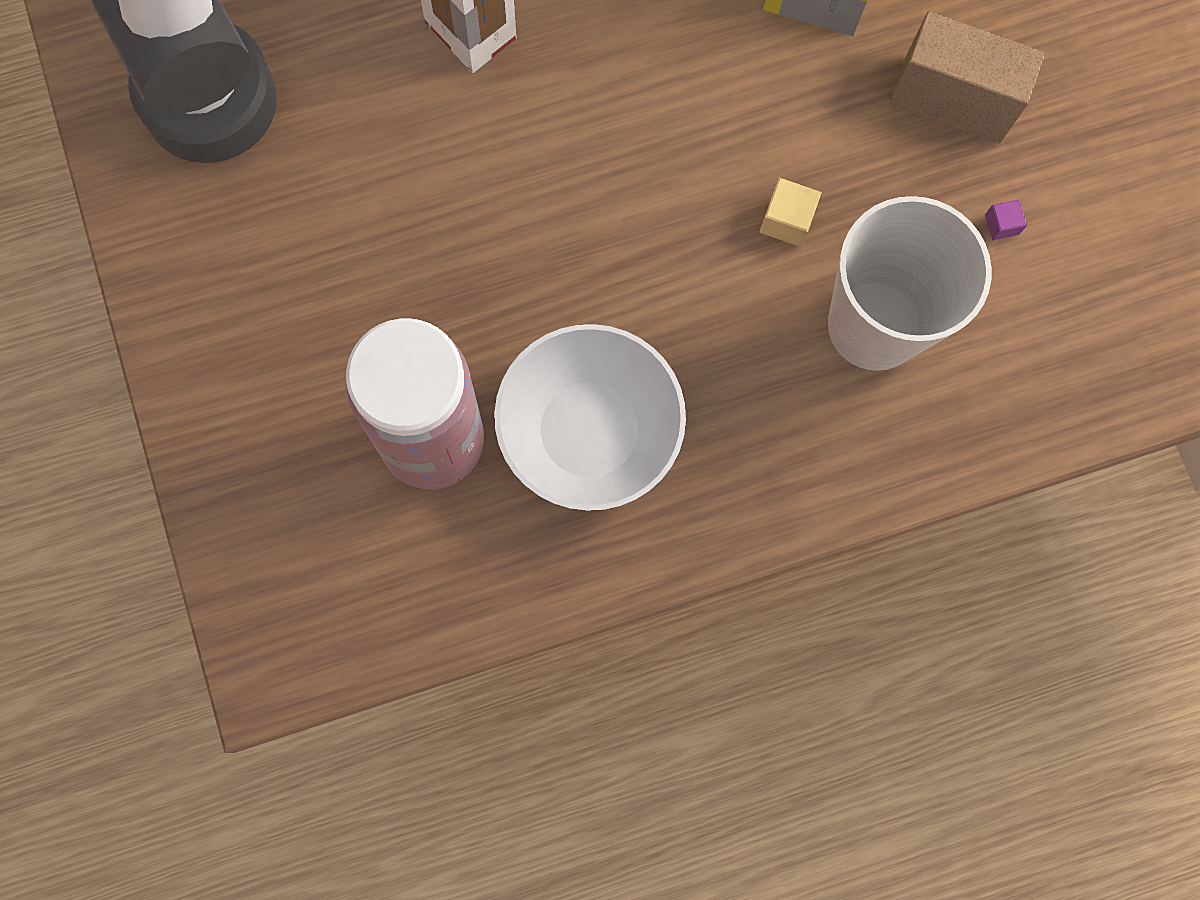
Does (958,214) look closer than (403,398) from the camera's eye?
No

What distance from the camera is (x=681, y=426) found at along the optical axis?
2.623ft

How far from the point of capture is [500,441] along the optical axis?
795 mm

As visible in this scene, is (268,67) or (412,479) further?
(268,67)

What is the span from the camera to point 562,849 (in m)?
1.377

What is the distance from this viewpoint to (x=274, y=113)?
0.869 metres

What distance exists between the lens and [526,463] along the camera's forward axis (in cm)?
81.2

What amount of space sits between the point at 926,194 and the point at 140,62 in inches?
18.31

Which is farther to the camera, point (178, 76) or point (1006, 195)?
point (1006, 195)

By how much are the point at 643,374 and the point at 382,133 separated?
0.738ft

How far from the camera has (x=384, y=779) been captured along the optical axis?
1387mm

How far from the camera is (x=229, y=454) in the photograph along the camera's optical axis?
0.828 meters

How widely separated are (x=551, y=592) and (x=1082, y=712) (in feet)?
2.659

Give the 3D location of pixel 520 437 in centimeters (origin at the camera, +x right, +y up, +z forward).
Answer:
(-4.6, 0.7, 81.9)

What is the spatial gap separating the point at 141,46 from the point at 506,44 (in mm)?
230

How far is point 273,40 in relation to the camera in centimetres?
88.4

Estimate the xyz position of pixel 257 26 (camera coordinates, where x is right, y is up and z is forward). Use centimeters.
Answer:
(-21.5, 26.5, 88.6)
